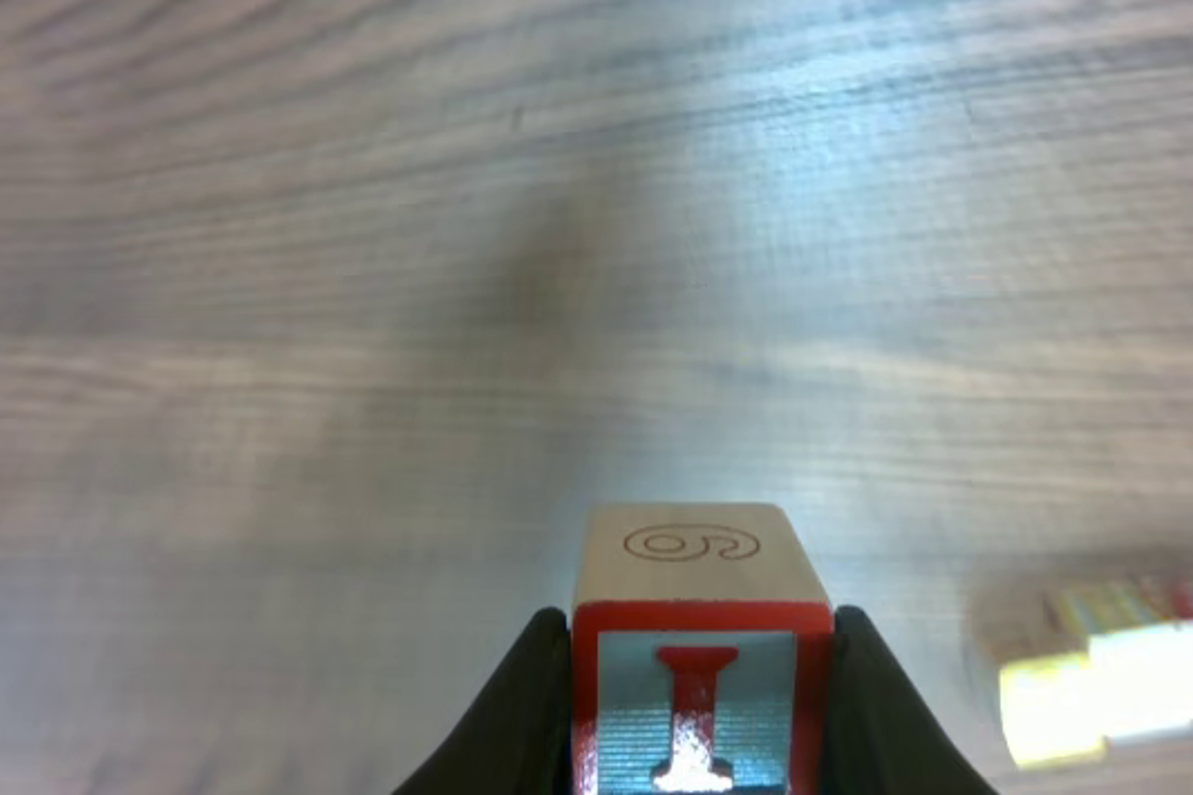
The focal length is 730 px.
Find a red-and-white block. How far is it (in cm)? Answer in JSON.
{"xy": [701, 625], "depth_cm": 7.8}
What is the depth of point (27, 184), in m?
0.215
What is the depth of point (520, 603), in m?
0.257
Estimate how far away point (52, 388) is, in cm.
23.2
